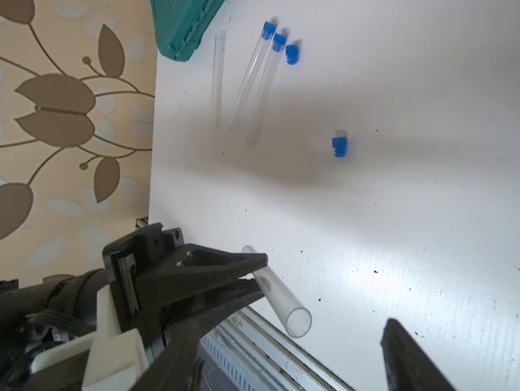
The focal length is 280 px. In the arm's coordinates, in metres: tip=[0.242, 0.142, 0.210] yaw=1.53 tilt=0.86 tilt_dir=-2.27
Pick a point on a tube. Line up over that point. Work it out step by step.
Tube: pixel (268, 28)
Where the gripper would land: (444, 246)
Offset right in the picture ≈ -0.219 m
Offset up in the picture ≈ 0.255 m
Picture right, in the arm's axes = (cos(yaw), sin(yaw)) = (cos(1.53), sin(1.53)) = (0.041, 0.999)
Picture up, in the arm's axes = (-sin(yaw), cos(yaw)) = (-0.999, 0.041)
Move = offset right * picture right + offset up * picture up = -0.219 * (0.041, 0.999) + 0.255 * (-0.999, 0.041) = (-0.264, -0.208) m
Target = tip + move = (0.242, 0.142) + (-0.264, -0.208) = (-0.022, -0.066) m
Distance to move = sqrt((-0.264)^2 + (-0.208)^2) = 0.336 m
Already lined up (within 0.02 m)? 0.336 >= 0.02, so no
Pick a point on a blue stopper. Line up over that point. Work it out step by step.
Blue stopper: pixel (291, 49)
Where the gripper would land: (444, 246)
Offset right in the picture ≈ -0.174 m
Offset up in the picture ≈ 0.214 m
Picture right, in the arm's axes = (cos(yaw), sin(yaw)) = (cos(1.53), sin(1.53)) = (0.041, 0.999)
Picture up, in the arm's axes = (-sin(yaw), cos(yaw)) = (-0.999, 0.041)
Move = offset right * picture right + offset up * picture up = -0.174 * (0.041, 0.999) + 0.214 * (-0.999, 0.041) = (-0.221, -0.165) m
Target = tip + move = (0.242, 0.142) + (-0.221, -0.165) = (0.021, -0.023) m
Distance to move = sqrt((-0.221)^2 + (-0.165)^2) = 0.276 m
Already lined up (within 0.02 m)? 0.276 >= 0.02, so no
